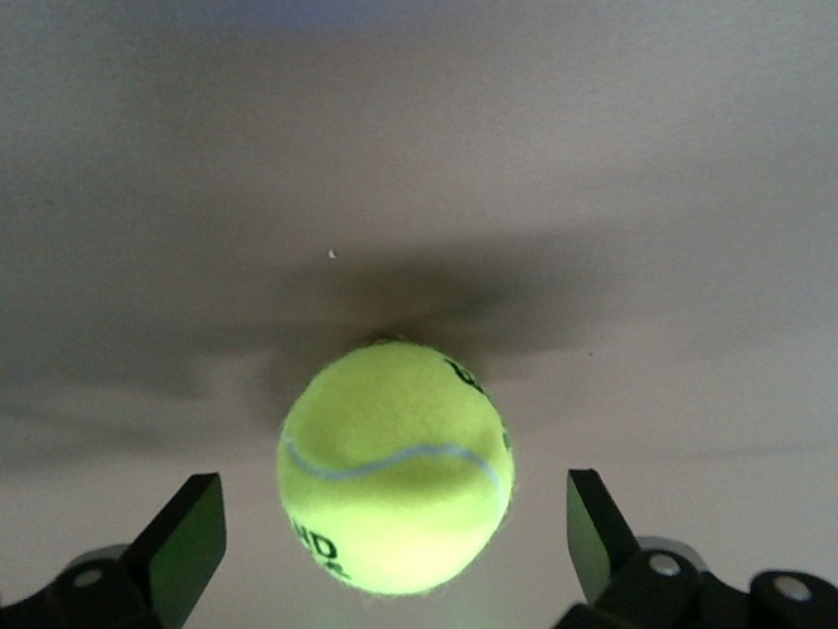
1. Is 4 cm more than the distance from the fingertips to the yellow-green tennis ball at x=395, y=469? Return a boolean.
true
